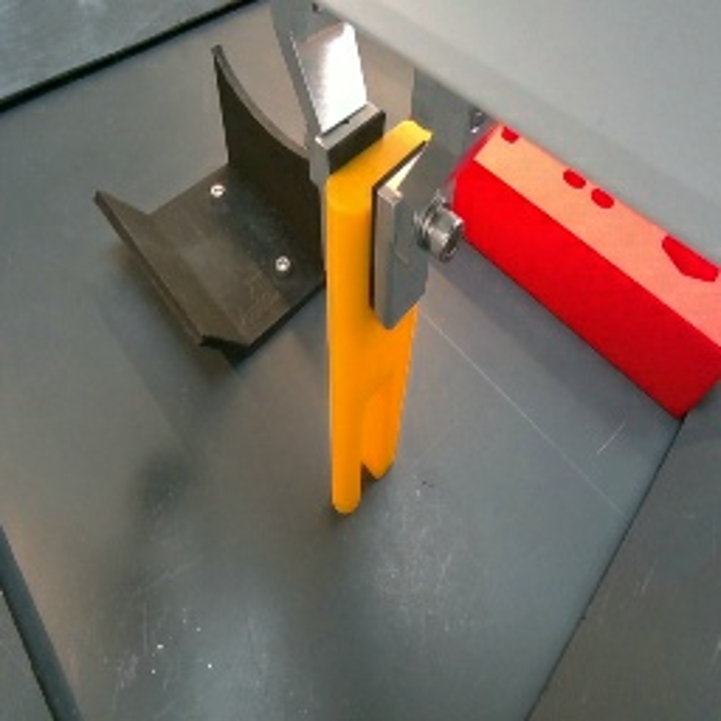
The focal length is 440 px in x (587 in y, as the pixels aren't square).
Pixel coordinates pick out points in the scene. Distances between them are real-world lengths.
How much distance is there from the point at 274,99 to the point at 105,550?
31.1 cm

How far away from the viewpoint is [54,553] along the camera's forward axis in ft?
0.71

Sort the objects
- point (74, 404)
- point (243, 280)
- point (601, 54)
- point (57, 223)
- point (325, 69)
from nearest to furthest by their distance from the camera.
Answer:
point (601, 54) < point (325, 69) < point (74, 404) < point (243, 280) < point (57, 223)

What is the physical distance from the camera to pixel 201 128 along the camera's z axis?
37.2 centimetres

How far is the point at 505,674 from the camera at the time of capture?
204 millimetres

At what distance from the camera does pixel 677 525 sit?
0.22 metres

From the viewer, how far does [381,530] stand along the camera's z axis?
231 mm

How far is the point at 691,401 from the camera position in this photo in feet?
0.85

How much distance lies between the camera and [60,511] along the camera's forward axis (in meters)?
0.23

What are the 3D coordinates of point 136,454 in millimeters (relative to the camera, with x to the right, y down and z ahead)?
(-119, 39, 241)

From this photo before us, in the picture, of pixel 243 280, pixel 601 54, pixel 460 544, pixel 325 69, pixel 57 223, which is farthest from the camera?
pixel 57 223

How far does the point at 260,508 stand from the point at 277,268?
4.71 inches

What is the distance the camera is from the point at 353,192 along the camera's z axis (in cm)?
12.9

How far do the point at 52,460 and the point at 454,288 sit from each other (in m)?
0.26

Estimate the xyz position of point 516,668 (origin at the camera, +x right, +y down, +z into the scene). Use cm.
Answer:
(7.8, 10.9, 20.6)

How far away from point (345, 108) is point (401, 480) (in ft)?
0.52

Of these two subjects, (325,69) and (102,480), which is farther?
(102,480)

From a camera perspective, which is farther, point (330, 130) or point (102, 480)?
point (102, 480)

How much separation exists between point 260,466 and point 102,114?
0.956ft

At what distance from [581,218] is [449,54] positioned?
234 millimetres

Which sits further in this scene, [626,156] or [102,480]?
[102,480]

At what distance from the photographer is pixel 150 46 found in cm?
42.4

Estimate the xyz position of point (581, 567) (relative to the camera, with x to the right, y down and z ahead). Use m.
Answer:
(0.120, 0.081, 0.228)
